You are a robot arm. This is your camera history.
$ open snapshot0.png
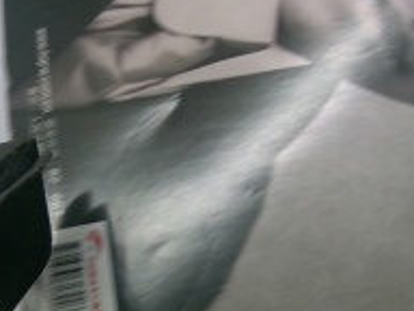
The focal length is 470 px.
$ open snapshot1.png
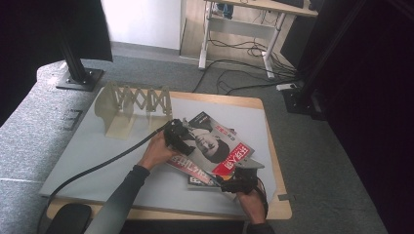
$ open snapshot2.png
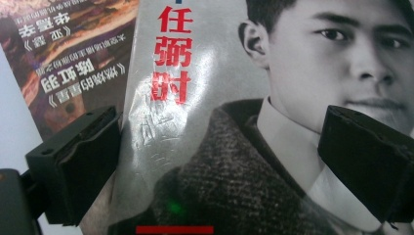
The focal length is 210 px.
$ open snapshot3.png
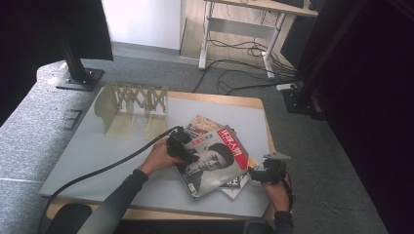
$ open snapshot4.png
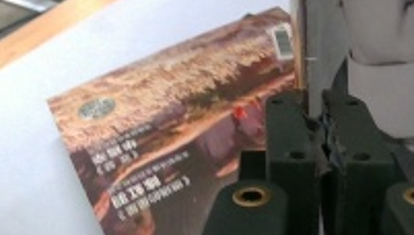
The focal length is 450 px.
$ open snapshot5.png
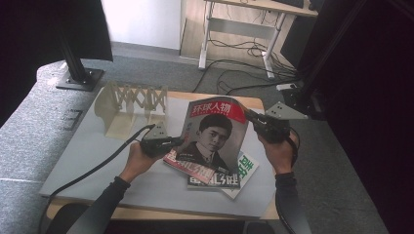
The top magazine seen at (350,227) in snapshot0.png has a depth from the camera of 0.089 m.
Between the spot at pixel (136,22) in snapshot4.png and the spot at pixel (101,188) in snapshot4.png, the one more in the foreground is the spot at pixel (101,188) in snapshot4.png.
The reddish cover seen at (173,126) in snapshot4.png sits 0.271 m from the camera.
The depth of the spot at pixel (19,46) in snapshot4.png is 0.473 m.
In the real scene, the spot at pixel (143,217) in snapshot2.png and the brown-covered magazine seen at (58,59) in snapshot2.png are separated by 0.088 m, point to point.
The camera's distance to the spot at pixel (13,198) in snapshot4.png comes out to 0.293 m.
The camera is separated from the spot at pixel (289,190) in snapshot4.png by 0.083 m.
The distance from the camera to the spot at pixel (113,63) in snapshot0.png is 0.108 m.
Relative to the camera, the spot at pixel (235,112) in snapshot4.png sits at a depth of 0.272 m.
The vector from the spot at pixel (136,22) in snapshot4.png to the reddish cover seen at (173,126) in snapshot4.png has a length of 0.196 m.
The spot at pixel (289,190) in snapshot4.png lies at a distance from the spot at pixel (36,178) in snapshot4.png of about 0.253 m.
